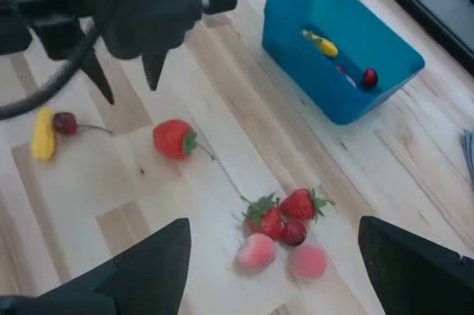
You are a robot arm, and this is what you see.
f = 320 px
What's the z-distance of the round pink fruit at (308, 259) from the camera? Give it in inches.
About 11.4 inches

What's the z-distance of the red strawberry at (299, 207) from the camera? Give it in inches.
About 12.1 inches

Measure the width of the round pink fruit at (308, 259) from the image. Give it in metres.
About 0.033 metres

